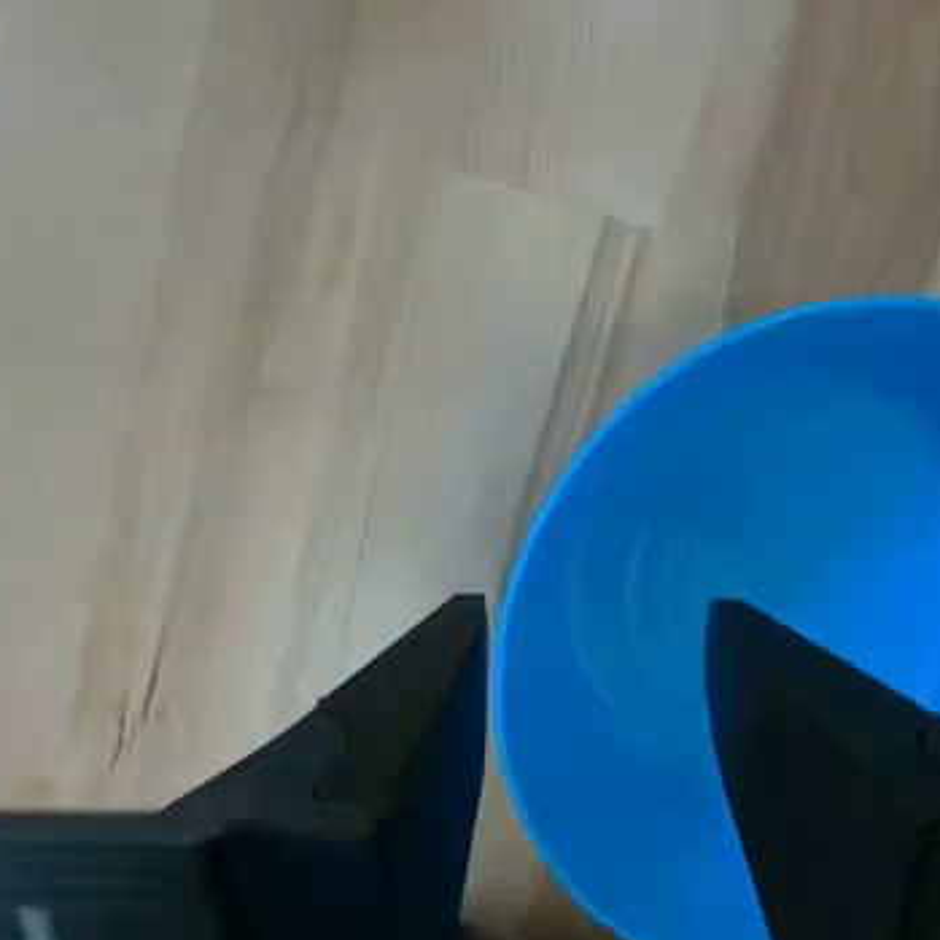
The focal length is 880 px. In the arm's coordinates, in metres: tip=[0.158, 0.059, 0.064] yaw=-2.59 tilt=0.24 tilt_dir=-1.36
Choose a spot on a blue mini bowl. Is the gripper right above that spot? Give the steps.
Blue mini bowl: pixel (882, 593)
Going straight down, the gripper lands at: (564, 556)
Offset right in the picture ≈ 0.067 m
Offset up in the picture ≈ -0.011 m
Picture right, in the arm's axes = (cos(yaw), sin(yaw)) = (cos(-2.59), sin(-2.59)) = (-0.852, -0.524)
Picture up, in the arm's axes = (-sin(yaw), cos(yaw)) = (0.524, -0.852)
Move = offset right * picture right + offset up * picture up = 0.067 * (-0.852, -0.524) + (-0.011) * (0.524, -0.852) = (-0.063, -0.026) m
Target = tip + move = (0.158, 0.059) + (-0.063, -0.026) = (0.095, 0.033) m
Length of the move = sqrt((-0.063)^2 + (-0.026)^2) = 0.068 m
Lined up (within 0.02 m)? 0.068 >= 0.02, so no
